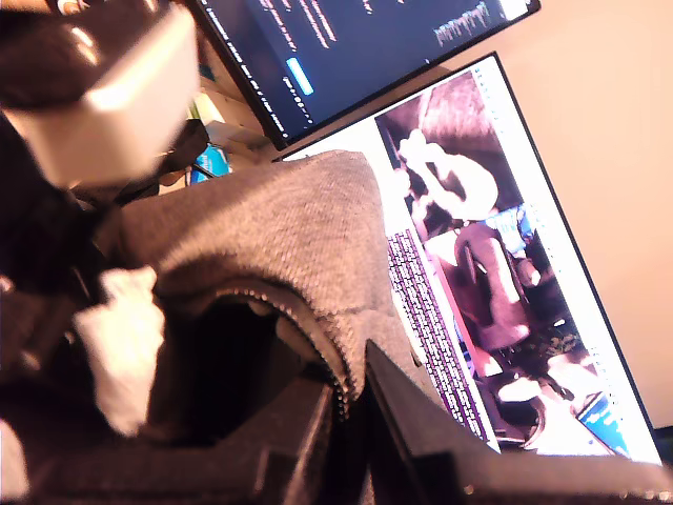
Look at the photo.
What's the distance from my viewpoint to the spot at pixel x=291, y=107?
It's roughly 628 mm from the lens.
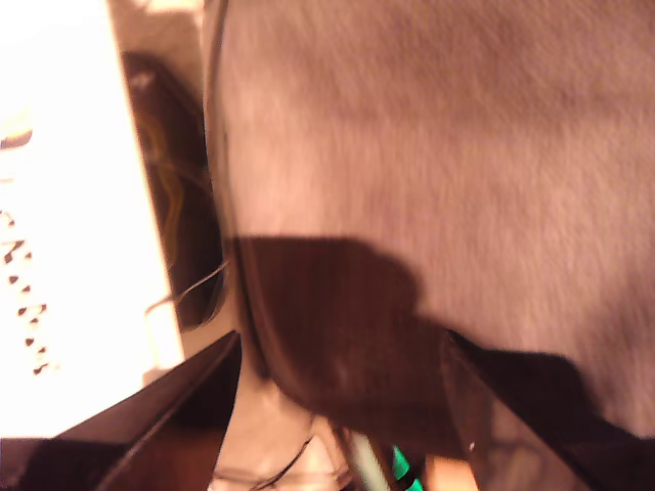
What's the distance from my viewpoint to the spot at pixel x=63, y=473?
It's roughly 59 mm from the lens.
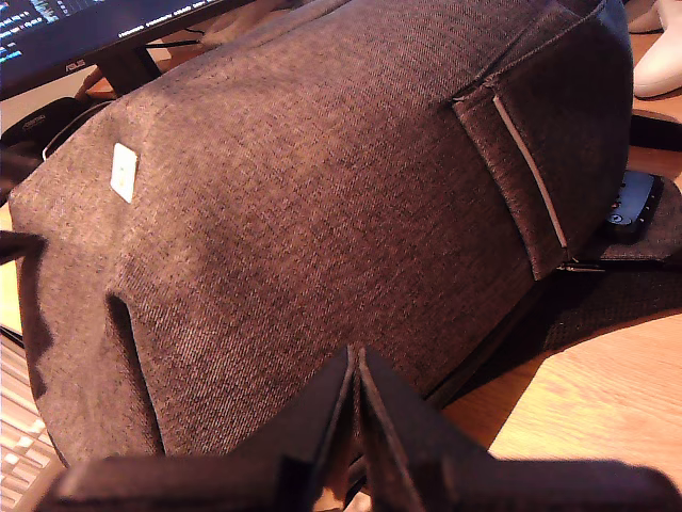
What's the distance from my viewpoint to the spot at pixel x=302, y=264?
It's roughly 216 mm from the lens.
